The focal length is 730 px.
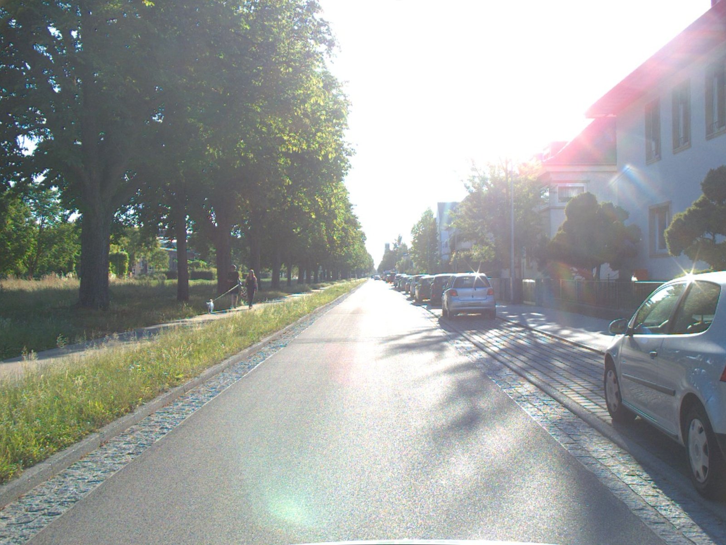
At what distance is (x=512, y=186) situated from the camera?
135 ft

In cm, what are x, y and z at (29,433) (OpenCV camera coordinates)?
(-275, 127, 618)

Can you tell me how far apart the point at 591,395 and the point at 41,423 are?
6.11 meters

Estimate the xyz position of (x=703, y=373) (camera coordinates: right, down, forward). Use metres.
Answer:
(2.32, 0.66, 4.91)

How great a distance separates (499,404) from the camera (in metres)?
8.50

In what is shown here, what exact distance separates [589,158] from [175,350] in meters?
33.7

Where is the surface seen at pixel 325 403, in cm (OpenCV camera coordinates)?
(-44, 145, 859)

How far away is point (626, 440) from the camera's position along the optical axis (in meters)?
6.63

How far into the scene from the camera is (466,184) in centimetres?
4186

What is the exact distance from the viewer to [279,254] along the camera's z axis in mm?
62613

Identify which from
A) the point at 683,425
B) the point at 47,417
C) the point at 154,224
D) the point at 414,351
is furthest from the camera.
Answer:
the point at 154,224

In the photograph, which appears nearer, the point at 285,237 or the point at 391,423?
the point at 391,423

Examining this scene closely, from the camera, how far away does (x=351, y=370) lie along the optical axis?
11540mm

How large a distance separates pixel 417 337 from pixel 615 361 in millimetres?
11053

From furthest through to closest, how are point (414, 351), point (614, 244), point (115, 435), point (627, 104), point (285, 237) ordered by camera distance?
1. point (285, 237)
2. point (627, 104)
3. point (614, 244)
4. point (414, 351)
5. point (115, 435)

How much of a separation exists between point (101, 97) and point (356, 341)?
9.49m

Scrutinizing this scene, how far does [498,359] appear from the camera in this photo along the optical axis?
13.5 meters

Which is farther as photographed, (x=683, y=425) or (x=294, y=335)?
(x=294, y=335)

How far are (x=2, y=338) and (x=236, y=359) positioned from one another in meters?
4.46

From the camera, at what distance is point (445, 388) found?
9.63 m

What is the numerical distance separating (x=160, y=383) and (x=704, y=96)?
1840cm

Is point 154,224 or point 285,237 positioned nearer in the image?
point 154,224

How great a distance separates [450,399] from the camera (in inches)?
347
